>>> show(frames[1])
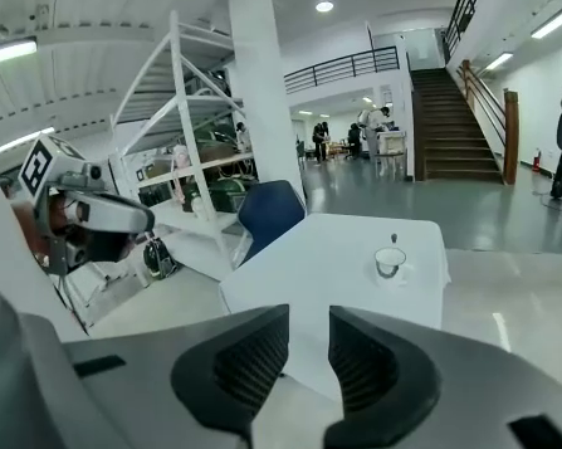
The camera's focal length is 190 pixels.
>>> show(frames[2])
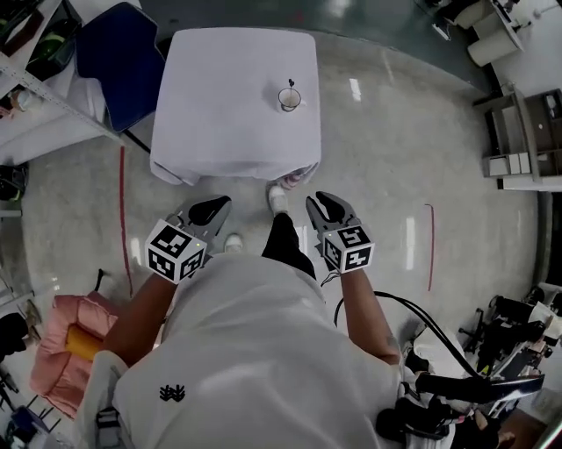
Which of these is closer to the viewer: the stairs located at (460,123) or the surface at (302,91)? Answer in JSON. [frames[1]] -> {"result": "stairs located at (460,123)"}
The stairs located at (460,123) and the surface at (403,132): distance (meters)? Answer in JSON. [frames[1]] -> {"result_m": 1.46}
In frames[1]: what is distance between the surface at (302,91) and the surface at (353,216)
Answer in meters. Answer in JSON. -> {"result_m": 7.22}
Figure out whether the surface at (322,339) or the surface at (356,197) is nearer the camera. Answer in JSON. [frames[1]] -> {"result": "surface at (322,339)"}
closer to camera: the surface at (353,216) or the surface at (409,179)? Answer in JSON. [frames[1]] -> {"result": "surface at (353,216)"}
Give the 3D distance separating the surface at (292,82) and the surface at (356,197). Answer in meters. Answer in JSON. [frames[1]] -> {"result_m": 6.23}
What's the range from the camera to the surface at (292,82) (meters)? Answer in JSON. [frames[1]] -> {"result_m": 6.10}
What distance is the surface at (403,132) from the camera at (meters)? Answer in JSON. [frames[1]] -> {"result_m": 2.42}
